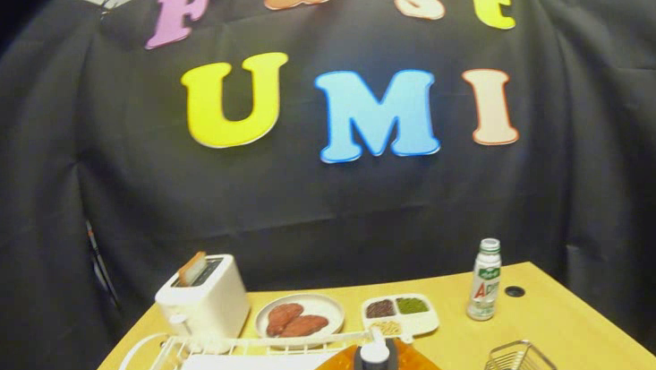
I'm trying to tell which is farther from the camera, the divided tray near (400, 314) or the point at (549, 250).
The point at (549, 250)
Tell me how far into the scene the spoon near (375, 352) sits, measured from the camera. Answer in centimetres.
10.6cm
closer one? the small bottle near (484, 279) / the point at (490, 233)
The small bottle near (484, 279)
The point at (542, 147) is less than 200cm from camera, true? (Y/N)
Y
